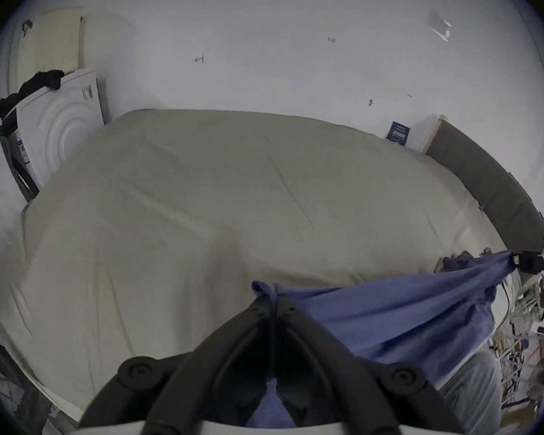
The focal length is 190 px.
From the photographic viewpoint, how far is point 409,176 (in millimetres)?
611

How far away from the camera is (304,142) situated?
61.5cm

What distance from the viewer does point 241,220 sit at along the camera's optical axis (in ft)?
1.080

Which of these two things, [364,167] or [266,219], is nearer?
[266,219]

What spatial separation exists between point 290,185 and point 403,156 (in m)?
0.768

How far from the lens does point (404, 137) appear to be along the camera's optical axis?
101.4 cm

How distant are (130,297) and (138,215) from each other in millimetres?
163

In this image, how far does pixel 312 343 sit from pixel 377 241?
349mm

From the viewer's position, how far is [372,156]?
65.8cm

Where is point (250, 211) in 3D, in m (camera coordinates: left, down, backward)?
(0.040, -0.012, -0.348)

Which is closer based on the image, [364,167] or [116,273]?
[116,273]

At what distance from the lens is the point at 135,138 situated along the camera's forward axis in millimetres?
508

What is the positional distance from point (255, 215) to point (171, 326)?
0.760 ft

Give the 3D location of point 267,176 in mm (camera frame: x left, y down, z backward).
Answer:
(10, -95, -431)

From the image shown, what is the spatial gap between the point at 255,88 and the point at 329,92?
39.8 centimetres

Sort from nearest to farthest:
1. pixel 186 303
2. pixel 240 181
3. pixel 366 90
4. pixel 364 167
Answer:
1. pixel 186 303
2. pixel 240 181
3. pixel 364 167
4. pixel 366 90

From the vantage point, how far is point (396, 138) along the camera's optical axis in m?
1.024

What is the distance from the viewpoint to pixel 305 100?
874 millimetres

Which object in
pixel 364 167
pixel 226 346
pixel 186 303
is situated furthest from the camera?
pixel 364 167

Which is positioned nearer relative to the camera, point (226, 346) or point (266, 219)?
point (226, 346)

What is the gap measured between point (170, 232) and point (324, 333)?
0.295m

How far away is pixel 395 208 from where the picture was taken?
442 millimetres

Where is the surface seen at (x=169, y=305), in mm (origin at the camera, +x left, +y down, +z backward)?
(140, 118, -212)
